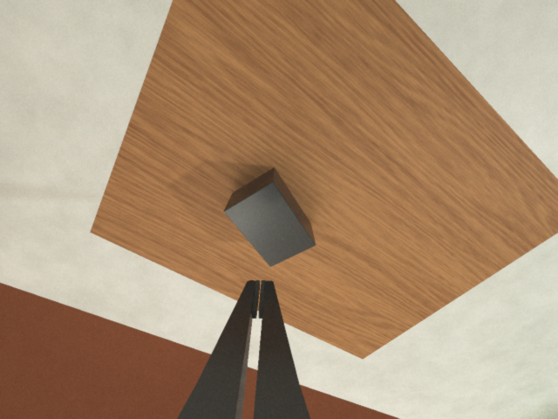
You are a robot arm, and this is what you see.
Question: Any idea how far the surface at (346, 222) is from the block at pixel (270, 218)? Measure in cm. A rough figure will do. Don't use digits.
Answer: nine centimetres

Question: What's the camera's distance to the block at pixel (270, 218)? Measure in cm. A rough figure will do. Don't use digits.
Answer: nineteen centimetres

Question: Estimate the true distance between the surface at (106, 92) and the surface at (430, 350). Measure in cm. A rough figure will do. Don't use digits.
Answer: fifty centimetres

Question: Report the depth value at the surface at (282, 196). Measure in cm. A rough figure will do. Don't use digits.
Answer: eighteen centimetres

